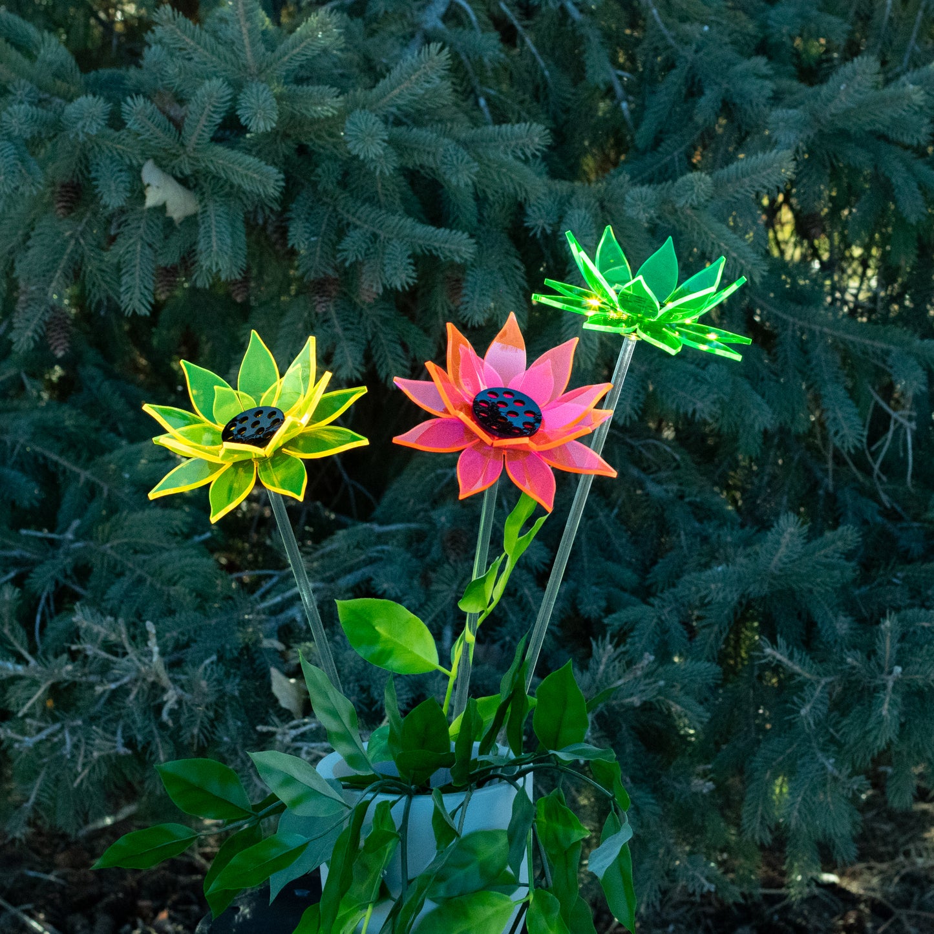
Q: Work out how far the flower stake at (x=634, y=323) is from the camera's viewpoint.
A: About 971 mm.
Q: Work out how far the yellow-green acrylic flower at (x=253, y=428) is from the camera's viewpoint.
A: About 910 mm.
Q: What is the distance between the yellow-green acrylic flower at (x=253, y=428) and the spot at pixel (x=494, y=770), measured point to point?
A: About 275 mm.
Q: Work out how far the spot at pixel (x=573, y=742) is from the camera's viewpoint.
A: About 919 mm.
